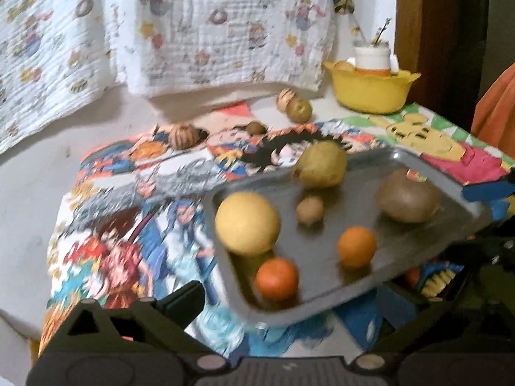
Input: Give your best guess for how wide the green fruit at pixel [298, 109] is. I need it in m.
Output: To fit around the green fruit at pixel [298, 109], the fingers should spread 0.049 m.
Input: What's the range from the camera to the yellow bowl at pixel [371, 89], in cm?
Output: The distance from the camera to the yellow bowl at pixel [371, 89] is 49.2 cm.
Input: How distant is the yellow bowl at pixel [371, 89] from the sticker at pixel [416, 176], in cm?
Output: The segment joining the sticker at pixel [416, 176] and the yellow bowl at pixel [371, 89] has a length of 32.7 cm.
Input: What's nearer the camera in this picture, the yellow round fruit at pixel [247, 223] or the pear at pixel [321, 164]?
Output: Looking at the yellow round fruit at pixel [247, 223] and the pear at pixel [321, 164], the camera sits closer to the yellow round fruit.
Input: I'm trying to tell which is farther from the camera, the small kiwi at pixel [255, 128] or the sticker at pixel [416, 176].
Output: Of the small kiwi at pixel [255, 128] and the sticker at pixel [416, 176], the more remote from the camera is the small kiwi.
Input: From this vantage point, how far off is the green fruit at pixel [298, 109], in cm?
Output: The depth of the green fruit at pixel [298, 109] is 47.6 cm.
